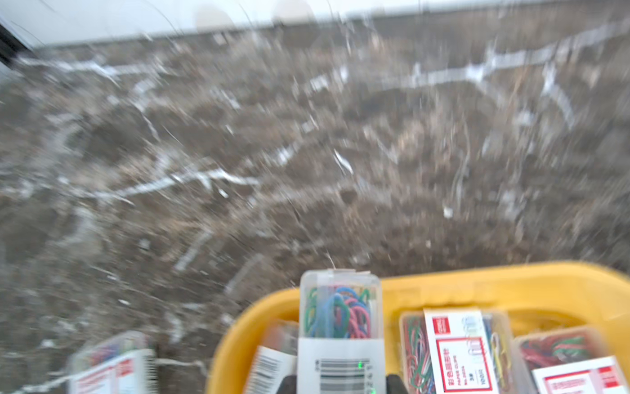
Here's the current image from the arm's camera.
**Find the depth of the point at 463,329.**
Depth: 18.3 centimetres.

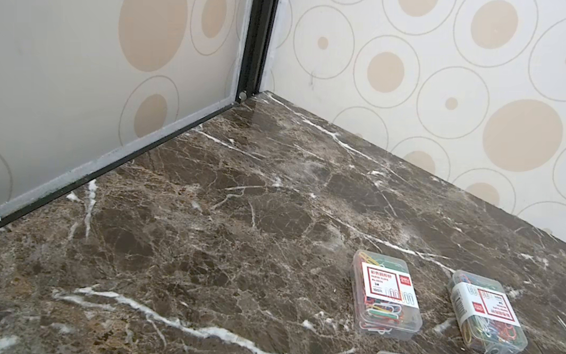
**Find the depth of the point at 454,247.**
Depth: 40.9 centimetres.

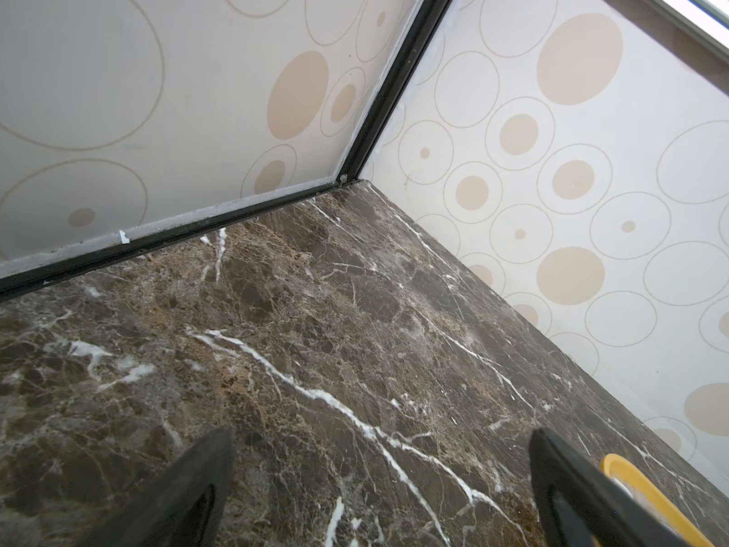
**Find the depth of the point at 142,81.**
Depth: 22.9 centimetres.

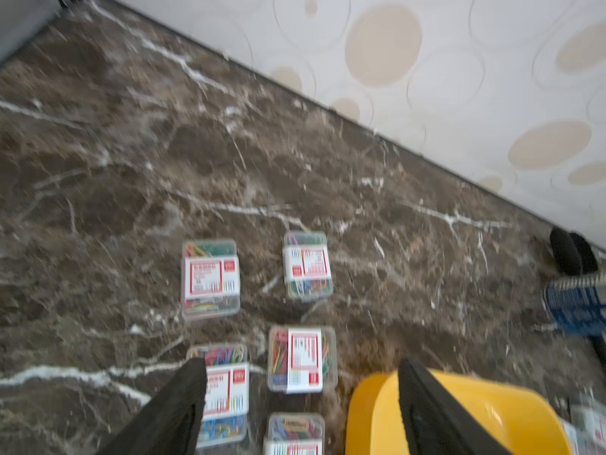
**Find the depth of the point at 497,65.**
Depth: 35.7 centimetres.

